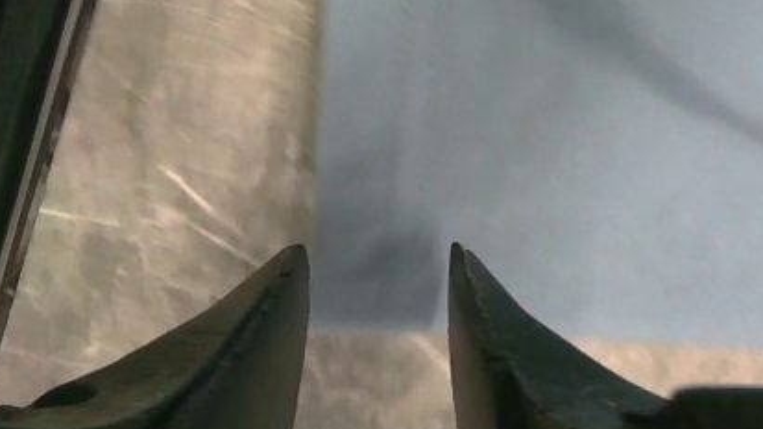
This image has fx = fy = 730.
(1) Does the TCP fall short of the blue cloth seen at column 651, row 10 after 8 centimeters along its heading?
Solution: No
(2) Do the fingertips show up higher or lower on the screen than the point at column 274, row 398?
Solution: Higher
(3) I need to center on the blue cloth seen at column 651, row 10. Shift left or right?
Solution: Right
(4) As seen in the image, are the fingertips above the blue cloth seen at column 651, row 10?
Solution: No
